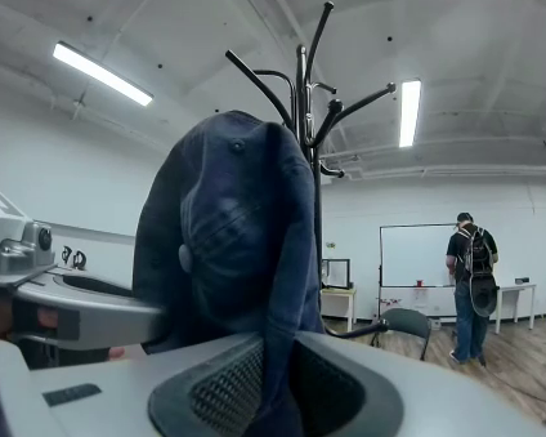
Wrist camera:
> I need to know: is the spot at column 395, row 105 nearer the camera than the cap at pixel column 229, row 237 is? Write 1 for yes and 0 for no.
0
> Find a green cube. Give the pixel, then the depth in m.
not found
> Do you see a coat stand anywhere? Write 1 for yes and 0 for no.
1
> How far is the spot at column 416, row 299 from where the picture was taken in m?
2.62
